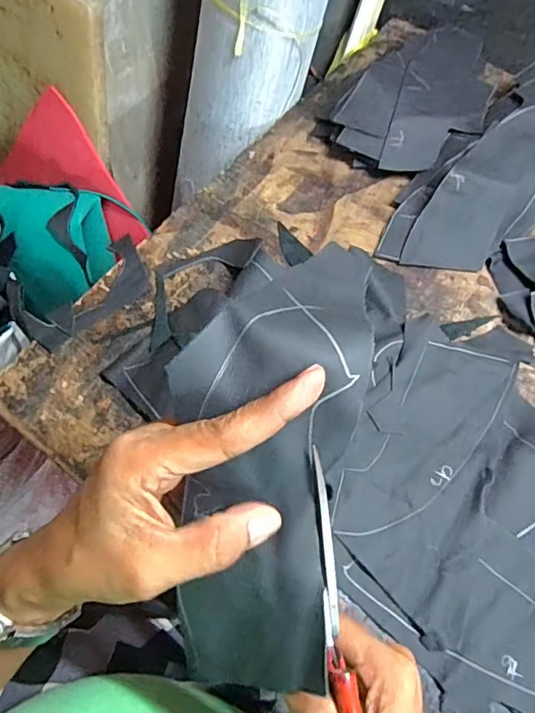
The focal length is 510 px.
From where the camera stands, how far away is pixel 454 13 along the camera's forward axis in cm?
64.2

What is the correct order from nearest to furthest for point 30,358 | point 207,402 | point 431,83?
point 207,402
point 30,358
point 431,83

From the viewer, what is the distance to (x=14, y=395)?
38.3cm

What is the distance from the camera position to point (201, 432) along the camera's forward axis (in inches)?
7.57

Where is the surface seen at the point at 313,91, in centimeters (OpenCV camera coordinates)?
(5.0, -28.9, 56.8)

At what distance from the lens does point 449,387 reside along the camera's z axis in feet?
1.360

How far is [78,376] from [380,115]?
14.54 inches

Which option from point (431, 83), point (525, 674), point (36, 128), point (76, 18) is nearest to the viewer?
point (525, 674)

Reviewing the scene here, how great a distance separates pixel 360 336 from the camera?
21.6cm

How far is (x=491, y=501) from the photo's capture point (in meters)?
0.373

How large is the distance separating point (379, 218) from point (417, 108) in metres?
0.116

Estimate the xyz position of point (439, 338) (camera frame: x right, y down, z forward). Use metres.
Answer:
(0.143, -0.014, 0.429)

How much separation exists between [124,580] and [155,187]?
2.151 ft

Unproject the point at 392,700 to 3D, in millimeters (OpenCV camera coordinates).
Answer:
(58, 159, 230)

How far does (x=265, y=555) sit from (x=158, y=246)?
315mm

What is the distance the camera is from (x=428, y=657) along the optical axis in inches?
12.92

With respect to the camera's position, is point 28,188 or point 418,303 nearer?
point 418,303

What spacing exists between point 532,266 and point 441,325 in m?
0.102

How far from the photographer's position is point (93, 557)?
0.196 meters

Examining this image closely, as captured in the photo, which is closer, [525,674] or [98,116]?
[525,674]

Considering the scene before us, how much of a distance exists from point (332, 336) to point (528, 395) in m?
0.282

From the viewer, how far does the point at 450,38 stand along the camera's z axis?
0.553 metres
